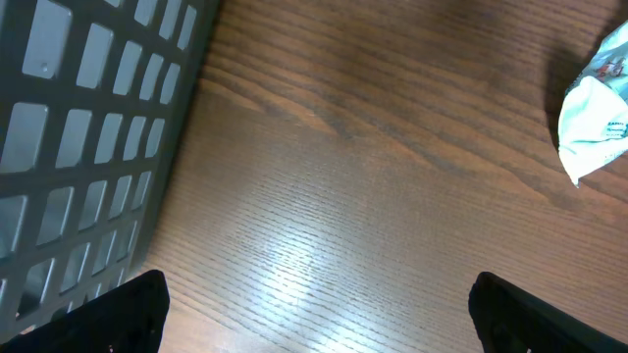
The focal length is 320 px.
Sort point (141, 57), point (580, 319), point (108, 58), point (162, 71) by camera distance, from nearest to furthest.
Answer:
point (108, 58), point (141, 57), point (162, 71), point (580, 319)

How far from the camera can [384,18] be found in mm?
232

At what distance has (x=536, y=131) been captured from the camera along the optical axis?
22.5cm

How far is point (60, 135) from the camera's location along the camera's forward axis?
12.9cm

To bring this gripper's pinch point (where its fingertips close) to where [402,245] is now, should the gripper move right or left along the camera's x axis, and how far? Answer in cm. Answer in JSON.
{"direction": "right", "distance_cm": 6.7}

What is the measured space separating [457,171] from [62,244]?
0.246 m

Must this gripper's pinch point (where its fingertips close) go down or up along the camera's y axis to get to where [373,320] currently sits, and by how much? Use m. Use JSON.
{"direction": "down", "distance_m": 0.079}

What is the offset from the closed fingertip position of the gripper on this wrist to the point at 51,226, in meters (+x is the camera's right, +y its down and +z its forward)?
(-0.124, -0.010, 0.054)

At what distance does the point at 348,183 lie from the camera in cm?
24.4

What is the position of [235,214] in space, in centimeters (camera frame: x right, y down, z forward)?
(-6.4, 3.0, 25.7)

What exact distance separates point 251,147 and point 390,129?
0.352ft

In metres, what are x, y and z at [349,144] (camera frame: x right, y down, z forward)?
(0.026, -0.025, 0.242)

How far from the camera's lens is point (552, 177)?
0.741ft

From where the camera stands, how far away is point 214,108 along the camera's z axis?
253 mm

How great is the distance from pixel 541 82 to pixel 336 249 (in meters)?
0.191

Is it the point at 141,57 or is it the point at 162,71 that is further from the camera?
the point at 162,71

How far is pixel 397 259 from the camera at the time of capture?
244 mm

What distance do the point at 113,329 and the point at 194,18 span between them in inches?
7.97

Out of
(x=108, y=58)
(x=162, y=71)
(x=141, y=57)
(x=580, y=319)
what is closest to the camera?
(x=108, y=58)

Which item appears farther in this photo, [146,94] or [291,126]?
[291,126]

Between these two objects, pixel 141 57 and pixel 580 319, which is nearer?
pixel 141 57

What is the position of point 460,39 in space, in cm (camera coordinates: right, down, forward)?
(10.4, -9.9, 22.7)

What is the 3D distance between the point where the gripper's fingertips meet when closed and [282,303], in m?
0.178

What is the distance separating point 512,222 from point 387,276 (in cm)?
10.0

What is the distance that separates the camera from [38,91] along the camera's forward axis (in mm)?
115

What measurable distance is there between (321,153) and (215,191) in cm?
9.1

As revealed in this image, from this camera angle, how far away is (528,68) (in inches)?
8.76
